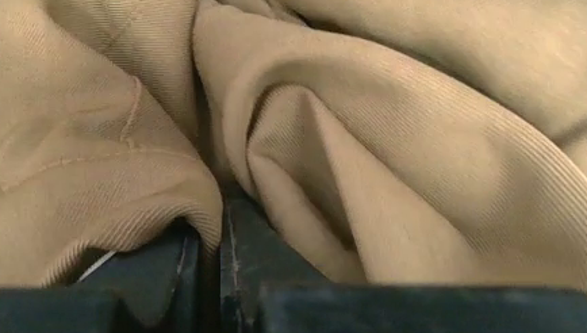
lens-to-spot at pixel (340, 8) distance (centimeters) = 14.1
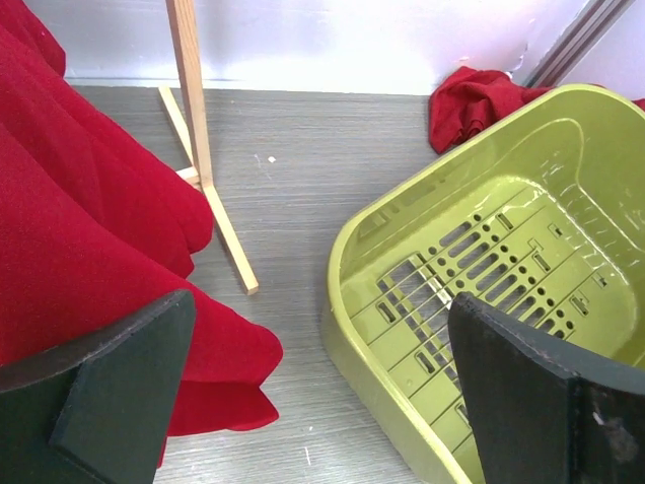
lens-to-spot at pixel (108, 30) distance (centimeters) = 49.5
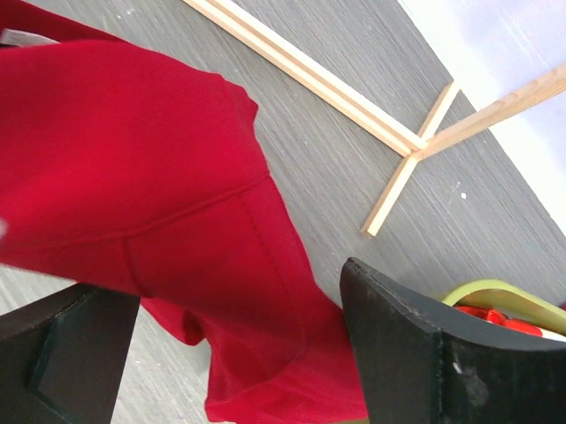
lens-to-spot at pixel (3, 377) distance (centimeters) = 5.9
